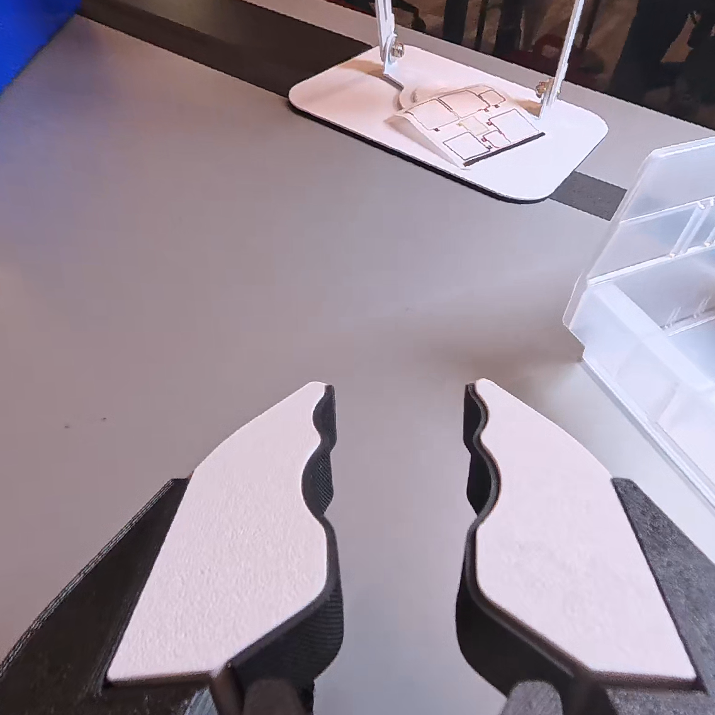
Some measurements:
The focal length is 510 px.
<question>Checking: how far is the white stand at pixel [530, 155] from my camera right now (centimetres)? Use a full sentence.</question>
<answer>Along the camera's viewing axis, the white stand at pixel [530, 155] is 38.8 centimetres out.</answer>
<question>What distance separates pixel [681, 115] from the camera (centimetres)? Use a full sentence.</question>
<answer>In camera coordinates, pixel [681, 115] has a depth of 192.4 centimetres.</answer>
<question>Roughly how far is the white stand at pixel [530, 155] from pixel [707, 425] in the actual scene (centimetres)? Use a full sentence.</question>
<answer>Going straight from the white stand at pixel [530, 155] to pixel [707, 425] covers 27.3 centimetres.</answer>
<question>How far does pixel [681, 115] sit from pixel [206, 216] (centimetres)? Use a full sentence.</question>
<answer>Measured point to point, pixel [206, 216] and pixel [681, 115] are 221.9 centimetres apart.</answer>
